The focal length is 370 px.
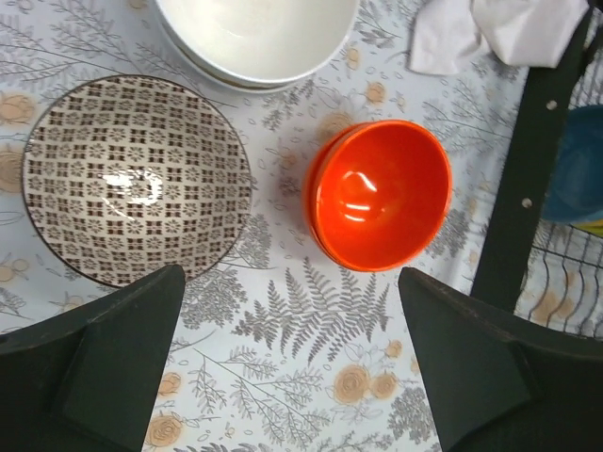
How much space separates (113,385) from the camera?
0.308 ft

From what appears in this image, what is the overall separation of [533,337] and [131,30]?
287 millimetres

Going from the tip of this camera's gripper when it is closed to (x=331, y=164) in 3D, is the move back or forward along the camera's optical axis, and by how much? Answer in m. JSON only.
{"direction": "forward", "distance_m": 0.091}

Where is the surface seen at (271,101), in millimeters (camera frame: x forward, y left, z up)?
(296, 18, 103)

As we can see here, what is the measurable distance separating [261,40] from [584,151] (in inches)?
13.44

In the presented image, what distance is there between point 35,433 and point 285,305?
257 millimetres

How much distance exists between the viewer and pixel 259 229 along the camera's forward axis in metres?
0.305

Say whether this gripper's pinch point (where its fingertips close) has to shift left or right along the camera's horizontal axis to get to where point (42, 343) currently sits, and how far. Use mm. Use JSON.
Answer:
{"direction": "left", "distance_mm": 48}

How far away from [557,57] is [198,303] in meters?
0.391

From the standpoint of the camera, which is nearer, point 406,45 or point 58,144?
point 58,144

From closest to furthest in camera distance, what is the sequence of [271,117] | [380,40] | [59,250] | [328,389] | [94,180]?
[59,250] → [94,180] → [271,117] → [380,40] → [328,389]

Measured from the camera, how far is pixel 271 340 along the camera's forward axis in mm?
321

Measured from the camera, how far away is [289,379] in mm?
333

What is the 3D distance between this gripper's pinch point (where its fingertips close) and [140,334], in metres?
0.061

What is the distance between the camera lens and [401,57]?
0.338m

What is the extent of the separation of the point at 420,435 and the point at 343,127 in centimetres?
34.3

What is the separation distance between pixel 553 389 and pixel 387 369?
339 millimetres

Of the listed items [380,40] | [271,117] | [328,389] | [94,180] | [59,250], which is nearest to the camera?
[59,250]

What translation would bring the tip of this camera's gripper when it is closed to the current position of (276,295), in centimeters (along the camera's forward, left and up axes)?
(16.8, 1.4, -3.8)

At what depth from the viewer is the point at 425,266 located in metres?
0.379

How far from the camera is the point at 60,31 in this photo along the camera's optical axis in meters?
0.236

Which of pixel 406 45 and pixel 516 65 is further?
pixel 516 65

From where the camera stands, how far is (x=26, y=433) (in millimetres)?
67

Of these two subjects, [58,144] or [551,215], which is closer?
[58,144]

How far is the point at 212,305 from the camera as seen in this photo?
0.296 meters

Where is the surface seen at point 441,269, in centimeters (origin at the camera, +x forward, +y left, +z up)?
(38.8, -15.5, -4.2)

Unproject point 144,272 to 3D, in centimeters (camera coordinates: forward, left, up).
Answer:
(21.3, 8.6, -2.5)
